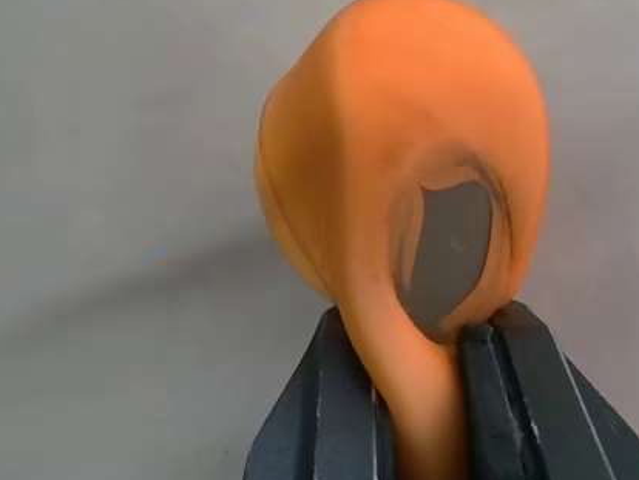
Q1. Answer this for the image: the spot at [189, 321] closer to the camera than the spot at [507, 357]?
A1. Nope.

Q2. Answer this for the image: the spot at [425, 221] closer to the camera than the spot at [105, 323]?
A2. Yep.

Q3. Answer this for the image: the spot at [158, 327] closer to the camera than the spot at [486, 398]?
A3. Nope.

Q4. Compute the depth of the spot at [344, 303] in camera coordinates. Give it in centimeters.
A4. 6.8 cm.

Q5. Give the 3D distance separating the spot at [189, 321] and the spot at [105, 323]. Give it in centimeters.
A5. 1.6 cm.

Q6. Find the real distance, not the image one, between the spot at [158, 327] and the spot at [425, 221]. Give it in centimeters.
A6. 6.2 cm.

